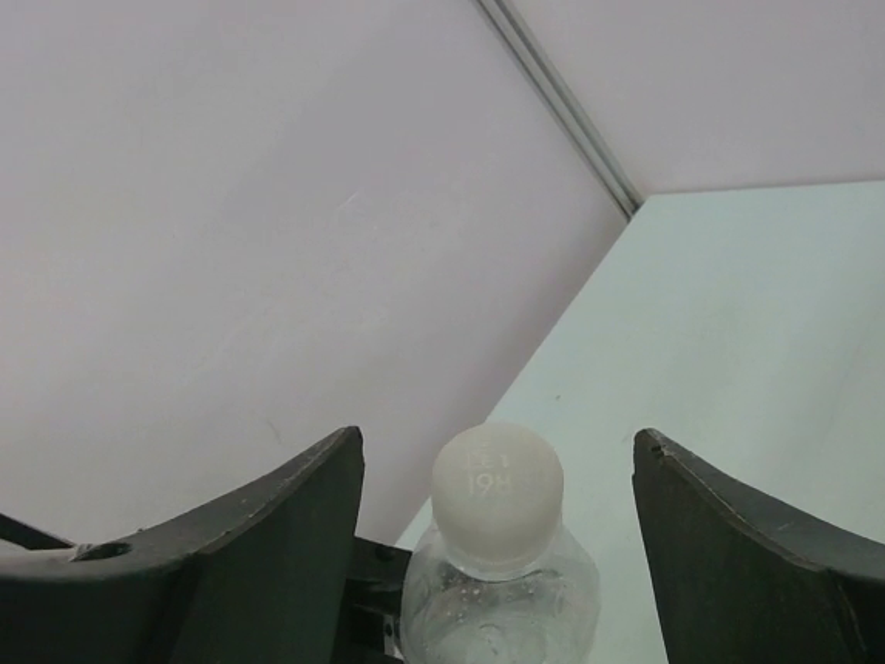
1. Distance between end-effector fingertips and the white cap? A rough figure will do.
9 mm
